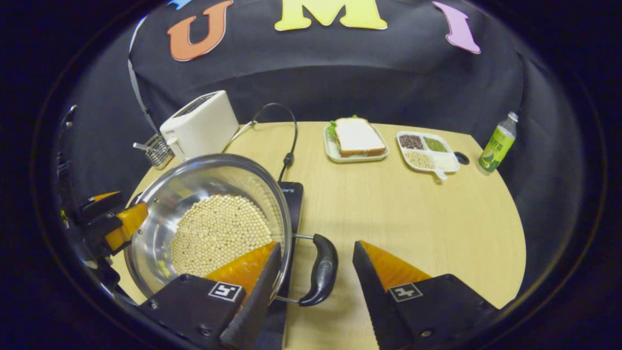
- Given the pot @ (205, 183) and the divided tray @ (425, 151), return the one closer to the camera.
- The pot
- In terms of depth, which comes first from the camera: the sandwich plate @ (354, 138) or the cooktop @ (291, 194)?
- The cooktop
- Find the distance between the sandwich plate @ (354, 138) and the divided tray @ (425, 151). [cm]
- 19.2 centimetres
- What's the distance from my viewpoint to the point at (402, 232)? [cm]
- 26.4 centimetres
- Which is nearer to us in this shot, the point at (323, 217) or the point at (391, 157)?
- The point at (323, 217)
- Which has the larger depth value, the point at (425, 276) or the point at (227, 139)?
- The point at (227, 139)
